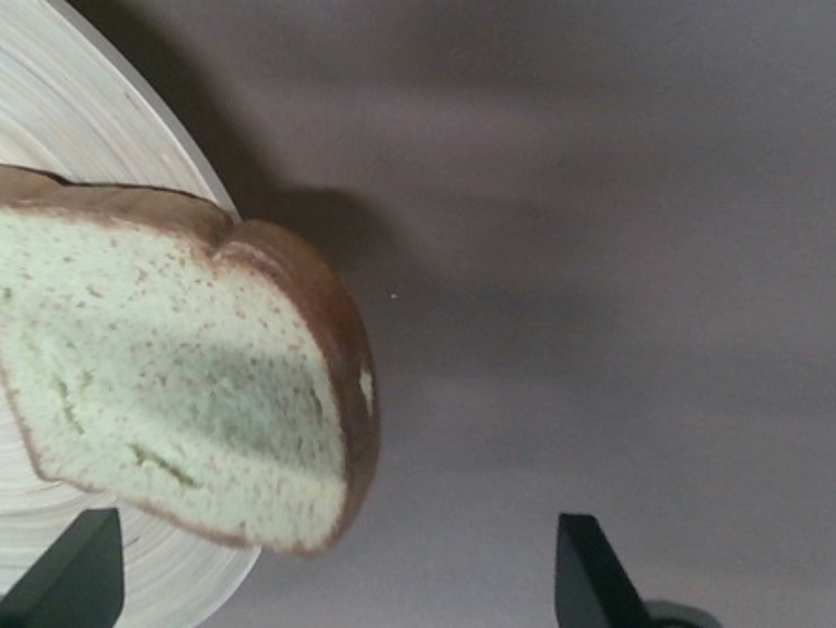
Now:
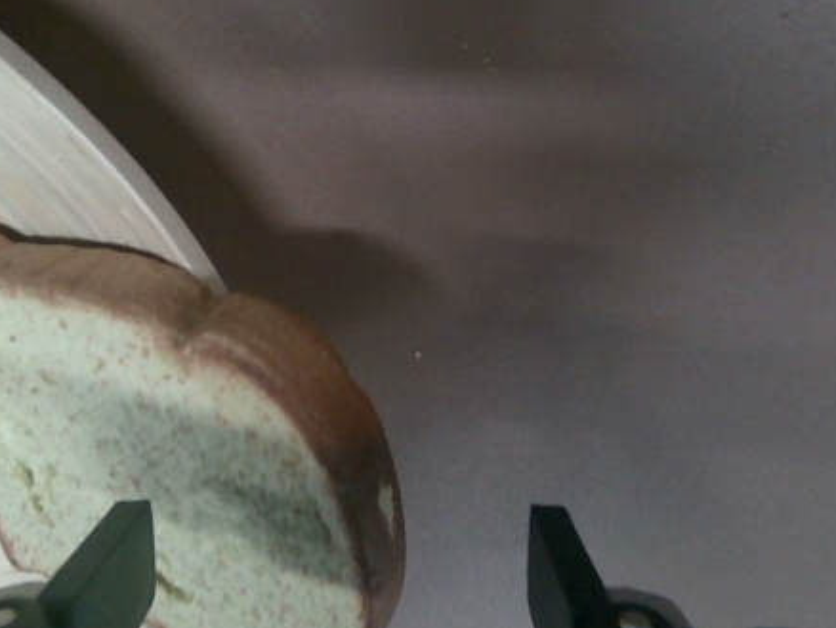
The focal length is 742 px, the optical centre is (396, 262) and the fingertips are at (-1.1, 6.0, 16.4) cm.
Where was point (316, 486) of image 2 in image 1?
[313, 366]
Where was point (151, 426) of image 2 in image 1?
[181, 326]
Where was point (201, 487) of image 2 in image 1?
[218, 377]
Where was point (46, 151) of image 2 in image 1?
[102, 108]
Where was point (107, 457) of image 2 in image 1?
[139, 359]
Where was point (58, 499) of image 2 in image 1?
[89, 405]
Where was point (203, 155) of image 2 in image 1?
[223, 121]
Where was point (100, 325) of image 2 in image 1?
[146, 241]
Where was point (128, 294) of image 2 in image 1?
[170, 217]
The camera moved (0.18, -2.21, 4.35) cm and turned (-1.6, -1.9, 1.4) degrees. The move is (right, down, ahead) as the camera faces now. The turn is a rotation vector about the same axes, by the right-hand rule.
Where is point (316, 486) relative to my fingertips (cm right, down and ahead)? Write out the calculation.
Match in image 1: (313, 366)
Lens distortion: small
Corrected for the turn = (313, 366) rotated by (1.6, 1.9, -1.4) degrees = (340, 346)
Shift in y = 346 - 486 = -140 px
Pixels from centre = 346 - 262 = 84 px
Depth = (focal length * move down - pixels from centre * move ahead) / shift = (742 * (-2.21) - 84 * 4.35) / (-140) = (-1639.82 - 365.4) / (-140) = -2005.22 / (-140) = 14.3 cm
Right of the camera = (x - centre x) * depth / focal length = (316 - 396) * 14.3 / 742 = -1.5 cm
Down from the camera = (y - centre y) * depth / focal length = (486 - 262) * 14.3 / 742 = 4.3 cm
Offset = (right, down, depth) - fingertips = (-1.5, 4.3, 14.3) - (-1.1, 6.0, 16.4) = (-0.4, -1.7, -2.1) cm
Would closing now pinch that exact spot? no
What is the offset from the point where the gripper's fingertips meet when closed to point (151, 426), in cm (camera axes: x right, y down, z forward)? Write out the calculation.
Match in image 1: (181, 326)
Lens distortion: small
Corrected for the turn = (181, 326) rotated by (1.6, 1.9, -1.4) degrees = (209, 310)
Shift in y = 310 - 426 = -116 px
Pixels from centre = 310 - 262 = 48 px
Depth = (focal length * move down - pixels from centre * move ahead) / shift = (742 * (-2.21) - 48 * 4.35) / (-116) = (-1639.82 - 208.8) / (-116) = -1848.62 / (-116) = 15.9 cm
Right of the camera = (x - centre x) * depth / focal length = (151 - 396) * 15.9 / 742 = -5.2 cm
Down from the camera = (y - centre y) * depth / focal length = (426 - 262) * 15.9 / 742 = 3.5 cm
Offset = (right, down, depth) - fingertips = (-5.2, 3.5, 15.9) - (-1.1, 6.0, 16.4) = (-4.1, -2.5, -0.5) cm
Would closing now pinch that exact spot? no
